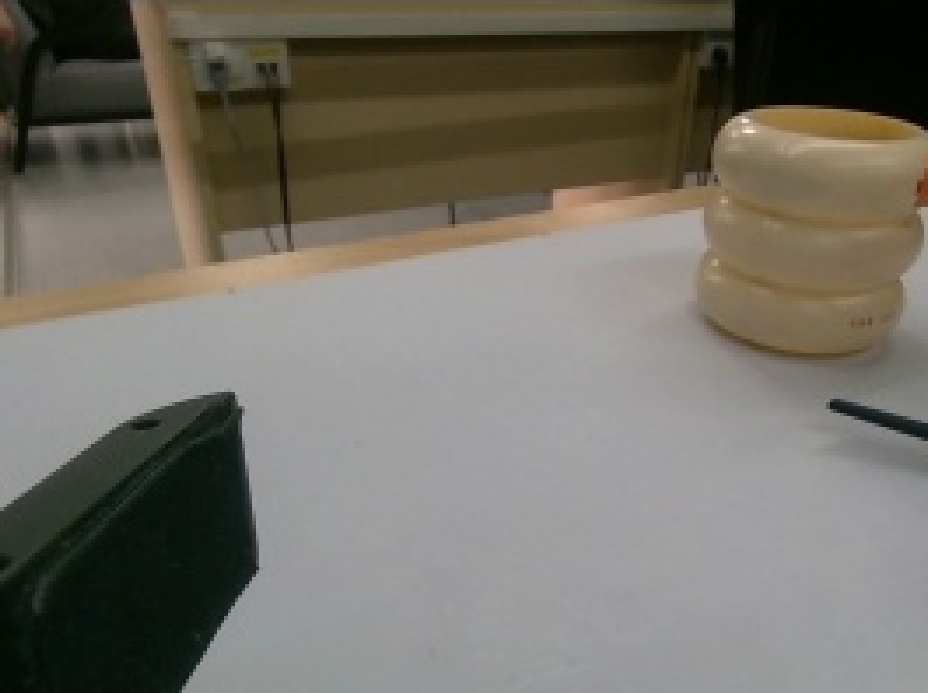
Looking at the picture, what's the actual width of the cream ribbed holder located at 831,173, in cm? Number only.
9.9
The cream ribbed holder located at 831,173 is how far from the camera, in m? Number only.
0.314
